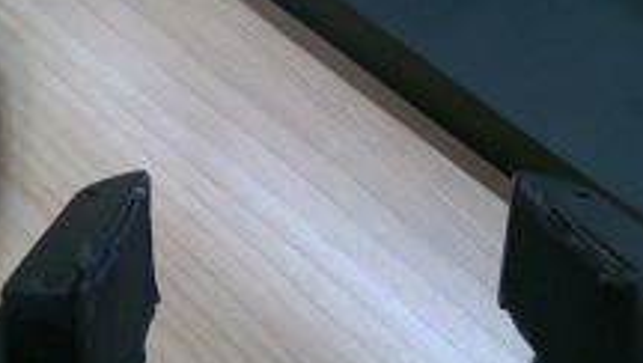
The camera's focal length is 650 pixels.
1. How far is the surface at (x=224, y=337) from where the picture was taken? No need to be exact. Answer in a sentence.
The surface at (x=224, y=337) lies at roughly 20 centimetres from the camera.
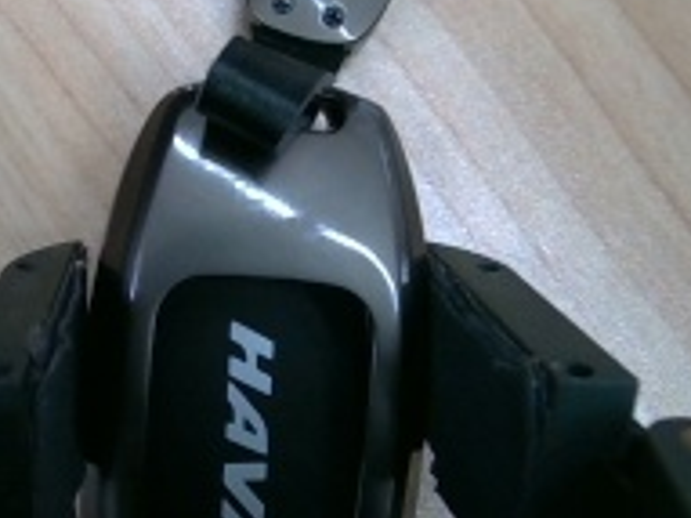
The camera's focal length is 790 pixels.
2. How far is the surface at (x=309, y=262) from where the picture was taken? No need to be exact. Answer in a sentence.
The surface at (x=309, y=262) lies at roughly 8 centimetres from the camera.
